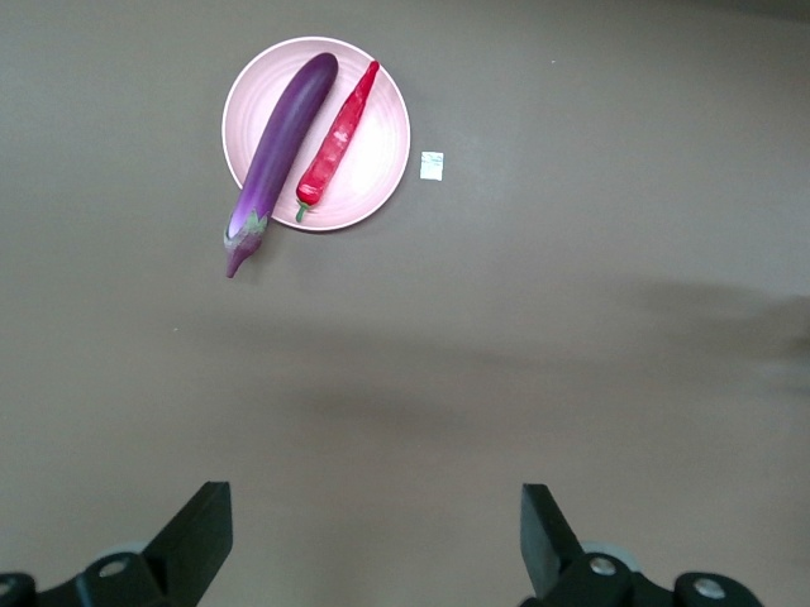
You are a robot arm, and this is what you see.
**Question:** how far is the pink plate away from the gripper tips
I need it in cm. If it isn't there, say "unknown".
**Answer:** 44.0 centimeters

**Question:** Point to an eggplant. If it isn't there, say "unknown".
**Answer:** (279, 152)

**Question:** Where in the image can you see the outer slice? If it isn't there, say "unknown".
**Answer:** unknown

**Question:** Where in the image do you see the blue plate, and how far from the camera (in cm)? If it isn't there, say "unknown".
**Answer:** unknown

